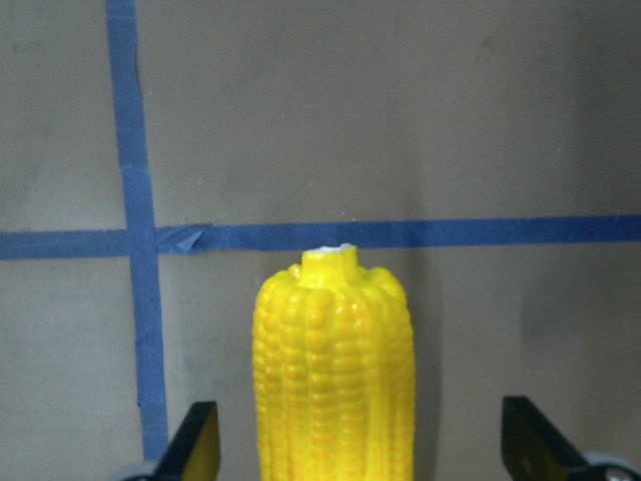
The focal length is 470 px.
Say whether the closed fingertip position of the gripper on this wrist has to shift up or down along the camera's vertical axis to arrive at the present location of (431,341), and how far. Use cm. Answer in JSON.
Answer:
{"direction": "up", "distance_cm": 2.1}

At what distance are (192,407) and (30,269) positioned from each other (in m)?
0.081

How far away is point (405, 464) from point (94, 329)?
11.8cm

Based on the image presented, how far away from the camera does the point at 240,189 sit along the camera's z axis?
163mm

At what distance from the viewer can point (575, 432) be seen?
0.593 ft

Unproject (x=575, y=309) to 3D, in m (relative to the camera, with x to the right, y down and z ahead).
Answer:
(0.095, 0.025, 0.173)

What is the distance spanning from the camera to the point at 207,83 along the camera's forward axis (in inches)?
6.22

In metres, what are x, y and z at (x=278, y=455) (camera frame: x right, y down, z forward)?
(-0.013, 0.063, 0.138)

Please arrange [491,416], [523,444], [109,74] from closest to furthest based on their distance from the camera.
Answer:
1. [523,444]
2. [109,74]
3. [491,416]

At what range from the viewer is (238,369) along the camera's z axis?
173mm

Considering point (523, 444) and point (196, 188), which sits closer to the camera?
point (523, 444)

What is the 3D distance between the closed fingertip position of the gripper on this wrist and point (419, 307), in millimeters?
43

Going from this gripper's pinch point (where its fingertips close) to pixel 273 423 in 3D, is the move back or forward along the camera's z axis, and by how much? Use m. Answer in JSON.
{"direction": "back", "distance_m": 0.024}

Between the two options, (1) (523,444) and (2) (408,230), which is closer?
(1) (523,444)

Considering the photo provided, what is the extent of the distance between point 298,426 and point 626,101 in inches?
6.10

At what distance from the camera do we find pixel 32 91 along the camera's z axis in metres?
0.157

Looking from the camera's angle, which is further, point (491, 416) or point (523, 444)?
point (491, 416)

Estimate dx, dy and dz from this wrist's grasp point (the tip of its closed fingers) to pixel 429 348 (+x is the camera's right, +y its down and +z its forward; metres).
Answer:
(0.028, -0.018, 0.014)

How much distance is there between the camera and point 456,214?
6.56 inches

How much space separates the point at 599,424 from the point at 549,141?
11.1 centimetres

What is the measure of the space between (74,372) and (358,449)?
110mm

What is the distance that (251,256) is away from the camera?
16.7cm

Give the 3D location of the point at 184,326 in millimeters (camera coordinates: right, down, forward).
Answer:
(-50, 31, 170)

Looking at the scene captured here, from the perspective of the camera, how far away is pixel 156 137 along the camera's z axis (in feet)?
0.525

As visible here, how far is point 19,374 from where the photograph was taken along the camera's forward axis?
6.76 inches

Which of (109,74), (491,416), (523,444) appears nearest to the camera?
(523,444)

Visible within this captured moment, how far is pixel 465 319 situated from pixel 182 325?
10.4 cm
